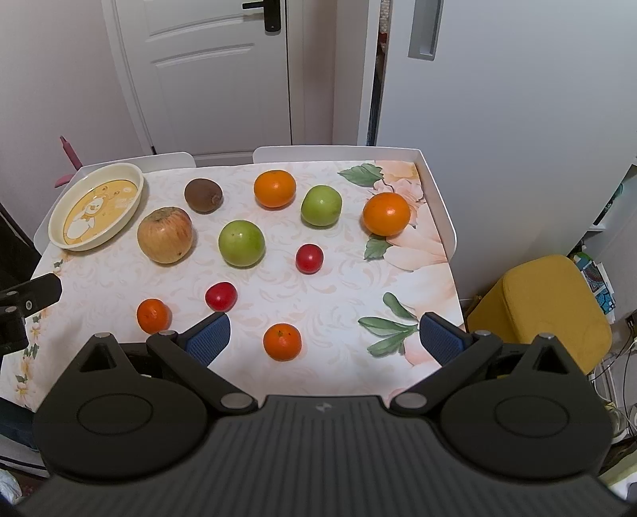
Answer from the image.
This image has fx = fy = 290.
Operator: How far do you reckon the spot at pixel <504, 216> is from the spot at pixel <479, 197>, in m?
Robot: 0.134 meters.
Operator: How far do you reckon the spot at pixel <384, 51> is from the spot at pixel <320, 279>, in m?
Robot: 0.367 meters.
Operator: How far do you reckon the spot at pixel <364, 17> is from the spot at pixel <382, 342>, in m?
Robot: 0.469 meters.
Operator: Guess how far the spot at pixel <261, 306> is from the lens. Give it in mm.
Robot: 318 millimeters.
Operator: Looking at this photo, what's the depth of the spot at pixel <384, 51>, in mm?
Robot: 394 millimeters.
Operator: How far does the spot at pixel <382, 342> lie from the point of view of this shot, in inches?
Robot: 11.5 inches.
